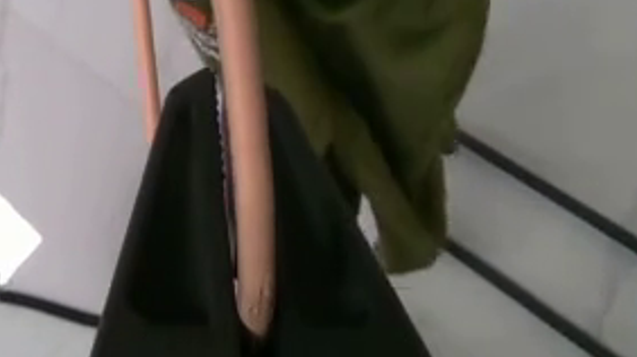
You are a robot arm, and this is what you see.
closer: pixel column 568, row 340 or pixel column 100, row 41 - Pixel column 568, row 340.
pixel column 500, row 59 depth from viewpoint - 1.21 meters.
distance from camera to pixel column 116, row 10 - 1.37 meters.
